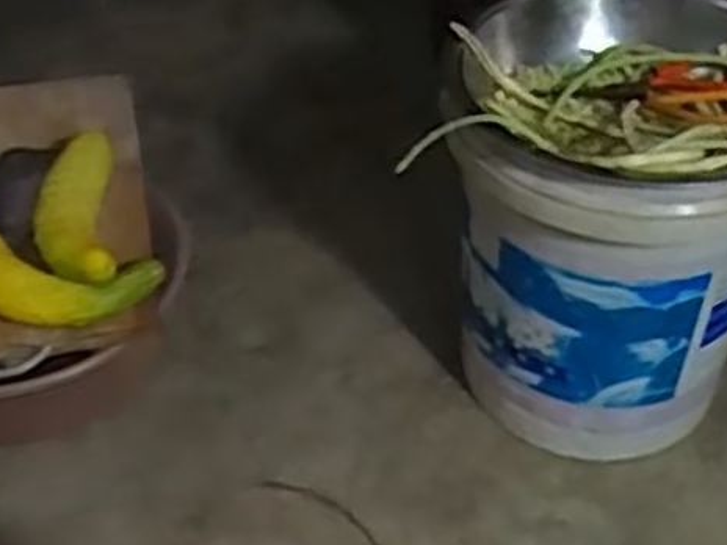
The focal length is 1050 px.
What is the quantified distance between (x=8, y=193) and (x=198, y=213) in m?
0.224

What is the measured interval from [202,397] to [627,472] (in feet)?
1.324

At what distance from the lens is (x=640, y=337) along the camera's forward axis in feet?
2.725

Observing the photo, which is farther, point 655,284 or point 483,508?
point 483,508

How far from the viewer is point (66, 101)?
1.110 m

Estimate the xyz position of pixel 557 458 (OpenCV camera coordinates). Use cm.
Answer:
(17.9, 17.1, 95.9)

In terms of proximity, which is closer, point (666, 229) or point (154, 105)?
point (666, 229)

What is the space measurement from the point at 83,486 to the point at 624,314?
49.4 cm

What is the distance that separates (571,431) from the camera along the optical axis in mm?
936

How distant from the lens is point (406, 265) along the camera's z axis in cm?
132.6

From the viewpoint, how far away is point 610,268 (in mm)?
772

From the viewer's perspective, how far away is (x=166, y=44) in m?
1.419

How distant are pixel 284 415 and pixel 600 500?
0.314 metres

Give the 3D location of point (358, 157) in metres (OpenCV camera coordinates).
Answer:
(-0.006, -0.141, 1.297)

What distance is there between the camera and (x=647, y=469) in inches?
37.03

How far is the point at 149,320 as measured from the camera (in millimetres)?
886

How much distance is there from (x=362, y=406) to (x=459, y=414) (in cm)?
10.2

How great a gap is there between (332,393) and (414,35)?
0.539 meters

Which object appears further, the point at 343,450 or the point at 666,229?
the point at 343,450

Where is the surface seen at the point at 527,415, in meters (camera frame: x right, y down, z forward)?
(0.149, 0.130, 0.947)

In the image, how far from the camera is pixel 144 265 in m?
0.884

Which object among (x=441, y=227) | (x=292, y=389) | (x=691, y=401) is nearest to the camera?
(x=691, y=401)

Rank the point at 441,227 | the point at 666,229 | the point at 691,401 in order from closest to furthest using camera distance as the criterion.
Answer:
the point at 666,229
the point at 691,401
the point at 441,227
